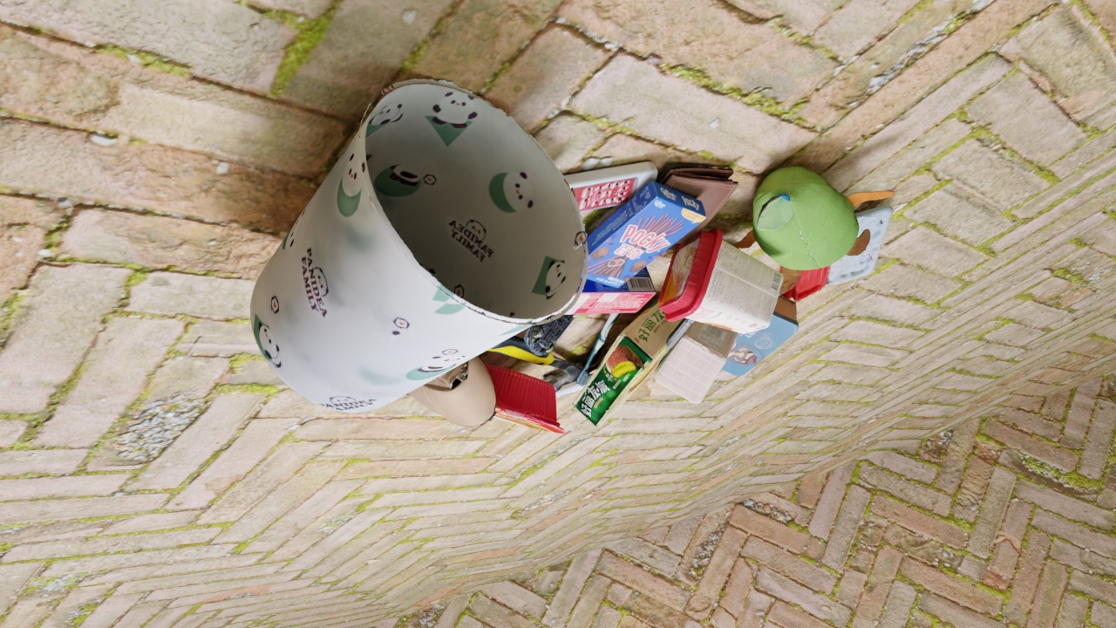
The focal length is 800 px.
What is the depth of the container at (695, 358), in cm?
127.2
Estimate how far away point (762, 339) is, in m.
1.269
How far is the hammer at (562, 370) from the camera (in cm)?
116.5
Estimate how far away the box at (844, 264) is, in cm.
120.5
